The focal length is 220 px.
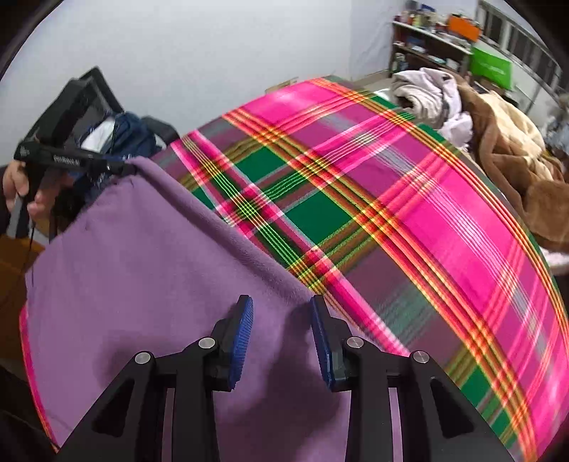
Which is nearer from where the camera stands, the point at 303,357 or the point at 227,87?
the point at 303,357

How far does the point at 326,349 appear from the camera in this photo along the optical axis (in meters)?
0.078

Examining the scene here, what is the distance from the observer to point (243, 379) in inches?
4.48

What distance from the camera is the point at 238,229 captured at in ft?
0.546

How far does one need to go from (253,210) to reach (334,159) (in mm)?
89

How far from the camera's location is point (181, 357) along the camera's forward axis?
2.67 inches

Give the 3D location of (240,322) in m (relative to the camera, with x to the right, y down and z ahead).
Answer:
(-0.020, 0.037, 0.096)

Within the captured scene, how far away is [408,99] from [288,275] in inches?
28.83

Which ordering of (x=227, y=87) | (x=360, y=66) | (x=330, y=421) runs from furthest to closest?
(x=360, y=66) → (x=227, y=87) → (x=330, y=421)

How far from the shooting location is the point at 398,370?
0.064 metres

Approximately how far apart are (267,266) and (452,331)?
145mm

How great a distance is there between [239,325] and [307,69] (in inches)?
57.53

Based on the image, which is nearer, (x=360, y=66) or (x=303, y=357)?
(x=303, y=357)

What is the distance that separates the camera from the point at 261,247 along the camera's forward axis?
0.158 metres

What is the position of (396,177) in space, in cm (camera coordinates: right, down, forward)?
(10.2, -5.9, 17.3)

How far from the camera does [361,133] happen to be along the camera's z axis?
0.201 m

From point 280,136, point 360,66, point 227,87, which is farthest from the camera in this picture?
point 360,66

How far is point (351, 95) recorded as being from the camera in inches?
9.42

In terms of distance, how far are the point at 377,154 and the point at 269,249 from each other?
139 millimetres

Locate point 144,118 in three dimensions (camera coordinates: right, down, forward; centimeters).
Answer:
(-47.0, -42.2, 53.8)

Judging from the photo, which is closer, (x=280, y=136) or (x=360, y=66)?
(x=280, y=136)

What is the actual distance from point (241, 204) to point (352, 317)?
0.121 meters

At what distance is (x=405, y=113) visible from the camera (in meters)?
0.218
